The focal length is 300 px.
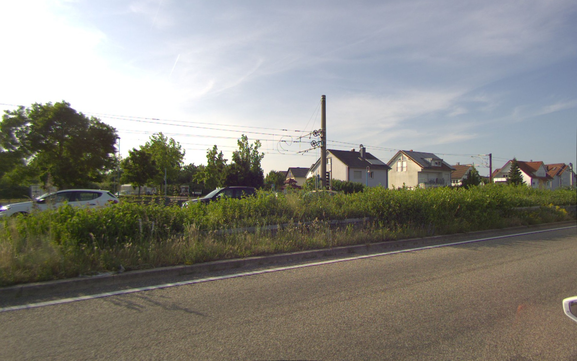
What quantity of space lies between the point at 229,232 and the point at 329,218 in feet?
8.96

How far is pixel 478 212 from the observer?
9630 mm

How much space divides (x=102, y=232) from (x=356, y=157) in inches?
2138

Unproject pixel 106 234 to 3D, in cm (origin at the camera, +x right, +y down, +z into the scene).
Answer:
(-321, 87, 515)

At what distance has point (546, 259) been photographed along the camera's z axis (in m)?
5.96

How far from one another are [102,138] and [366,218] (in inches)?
1096

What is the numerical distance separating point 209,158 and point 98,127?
26333 mm

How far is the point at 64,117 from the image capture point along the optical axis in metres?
24.7

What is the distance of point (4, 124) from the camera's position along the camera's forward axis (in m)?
24.5

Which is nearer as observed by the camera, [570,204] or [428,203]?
[428,203]

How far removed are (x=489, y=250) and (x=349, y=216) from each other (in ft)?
10.5

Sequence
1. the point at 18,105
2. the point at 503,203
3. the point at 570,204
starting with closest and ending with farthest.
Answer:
the point at 503,203 < the point at 570,204 < the point at 18,105

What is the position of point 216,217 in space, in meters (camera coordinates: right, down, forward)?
(-1.66, 0.76, 6.62)

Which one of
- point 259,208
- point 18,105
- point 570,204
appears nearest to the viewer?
point 259,208

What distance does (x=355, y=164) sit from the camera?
175 ft

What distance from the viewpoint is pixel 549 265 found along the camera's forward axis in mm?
5553

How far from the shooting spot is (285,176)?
76.4 meters

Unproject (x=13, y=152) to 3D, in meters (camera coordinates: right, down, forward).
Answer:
(-22.33, -2.34, 23.80)

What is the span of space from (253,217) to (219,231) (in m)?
1.05

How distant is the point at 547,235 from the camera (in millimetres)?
8866

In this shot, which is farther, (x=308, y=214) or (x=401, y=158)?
(x=401, y=158)

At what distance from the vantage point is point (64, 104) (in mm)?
25036

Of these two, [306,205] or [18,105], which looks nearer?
[306,205]
